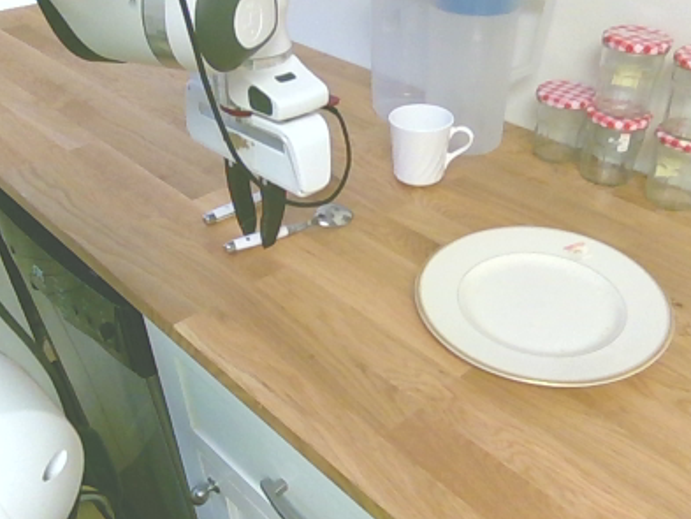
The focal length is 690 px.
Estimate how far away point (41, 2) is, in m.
0.545
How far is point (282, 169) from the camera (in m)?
0.686
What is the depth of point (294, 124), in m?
0.648
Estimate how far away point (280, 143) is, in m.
0.674
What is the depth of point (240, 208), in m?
0.790
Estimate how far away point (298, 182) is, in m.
0.674
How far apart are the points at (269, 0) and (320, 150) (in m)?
0.144
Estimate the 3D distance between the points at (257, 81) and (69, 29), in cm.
16.0
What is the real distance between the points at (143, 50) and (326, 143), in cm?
18.6
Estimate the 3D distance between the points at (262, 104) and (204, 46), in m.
0.105
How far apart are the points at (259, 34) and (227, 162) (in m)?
0.212
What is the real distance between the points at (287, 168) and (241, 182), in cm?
11.5
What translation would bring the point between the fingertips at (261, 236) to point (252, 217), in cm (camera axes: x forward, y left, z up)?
0.7, 1.2, 2.3
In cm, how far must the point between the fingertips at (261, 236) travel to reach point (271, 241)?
3.5
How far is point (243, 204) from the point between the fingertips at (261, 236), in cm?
4.1
